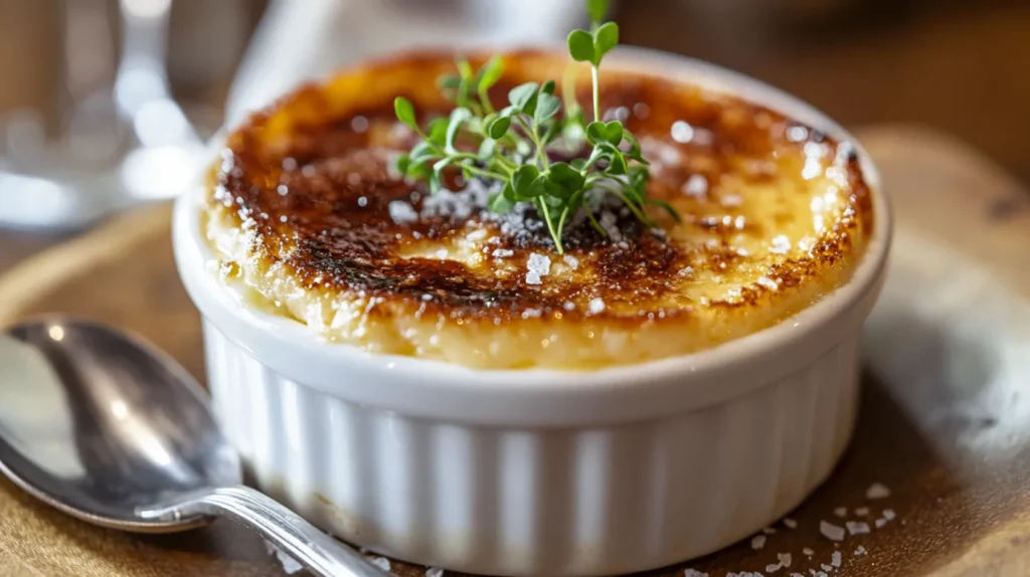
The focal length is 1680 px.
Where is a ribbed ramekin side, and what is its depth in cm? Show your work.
Pixel: (540, 469)
Edge pixels: (251, 469), (823, 474)
Size in pixels = √((823 − 251)² + (474 − 469)²) = 572 px
True size ≈ 7.5 cm
Depth = focal length × true size ÷ size in pixels = 1680 × 7.5 ÷ 572 = 22.0 cm
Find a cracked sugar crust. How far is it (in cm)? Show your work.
Pixel: (494, 268)
Edge pixels: (205, 217), (864, 232)
Size in pixels = √((864 − 205)² + (232 − 217)²) = 659 px
True size ≈ 9.2 cm
Depth = focal length × true size ÷ size in pixels = 1680 × 9.2 ÷ 659 = 23.5 cm
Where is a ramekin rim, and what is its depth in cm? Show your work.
Pixel: (607, 374)
Edge pixels: (230, 339), (890, 230)
Size in pixels = √((890 − 230)² + (339 − 230)²) = 669 px
True size ≈ 8.6 cm
Depth = focal length × true size ÷ size in pixels = 1680 × 8.6 ÷ 669 = 21.6 cm
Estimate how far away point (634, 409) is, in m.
0.210
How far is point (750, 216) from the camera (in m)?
0.242
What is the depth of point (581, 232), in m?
0.235
